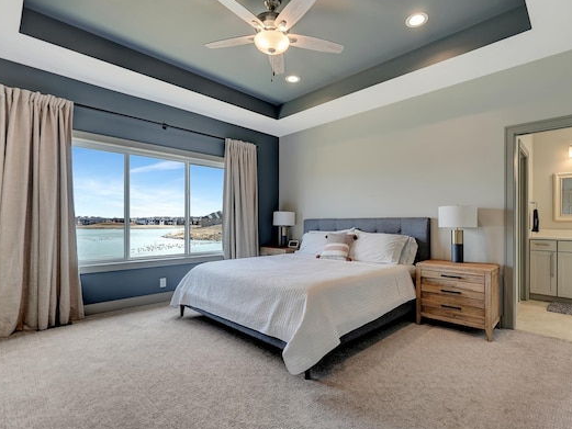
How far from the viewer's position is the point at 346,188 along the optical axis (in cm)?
464

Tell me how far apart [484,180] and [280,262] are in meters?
2.43

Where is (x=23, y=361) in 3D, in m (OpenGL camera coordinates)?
(-2.05, -1.16, -2.55)

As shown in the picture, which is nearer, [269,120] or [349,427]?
[349,427]

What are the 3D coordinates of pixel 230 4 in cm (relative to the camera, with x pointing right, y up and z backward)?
(-38, 145, -221)

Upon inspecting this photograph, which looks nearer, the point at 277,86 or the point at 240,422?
the point at 240,422

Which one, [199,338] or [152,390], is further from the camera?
[199,338]

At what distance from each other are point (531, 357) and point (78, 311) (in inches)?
176

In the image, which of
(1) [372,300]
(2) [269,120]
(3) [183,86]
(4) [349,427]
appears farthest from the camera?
(2) [269,120]

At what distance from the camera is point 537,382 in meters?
1.98

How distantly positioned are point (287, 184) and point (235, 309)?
322cm

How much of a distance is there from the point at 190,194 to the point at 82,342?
2415mm

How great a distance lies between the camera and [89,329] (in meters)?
3.26

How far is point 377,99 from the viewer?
396cm

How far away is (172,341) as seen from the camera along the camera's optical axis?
291 centimetres

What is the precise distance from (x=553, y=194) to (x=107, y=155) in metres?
6.27

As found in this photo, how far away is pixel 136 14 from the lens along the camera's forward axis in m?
2.87

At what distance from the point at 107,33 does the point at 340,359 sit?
3723mm

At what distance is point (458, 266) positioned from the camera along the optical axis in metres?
2.98

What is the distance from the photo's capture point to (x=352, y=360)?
7.93 ft

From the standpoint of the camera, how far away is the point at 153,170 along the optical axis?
14.6 ft

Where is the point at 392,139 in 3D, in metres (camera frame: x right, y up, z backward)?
(1.43, 0.99, -4.05)

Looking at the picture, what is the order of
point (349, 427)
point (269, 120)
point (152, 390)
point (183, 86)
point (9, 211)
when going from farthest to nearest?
point (269, 120) > point (183, 86) > point (9, 211) > point (152, 390) > point (349, 427)
